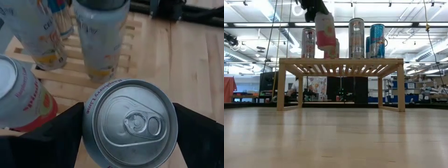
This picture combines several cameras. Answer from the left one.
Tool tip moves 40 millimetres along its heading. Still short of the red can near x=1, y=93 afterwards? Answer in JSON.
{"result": false}

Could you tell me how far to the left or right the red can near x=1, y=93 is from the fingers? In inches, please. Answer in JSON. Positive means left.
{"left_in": 4}

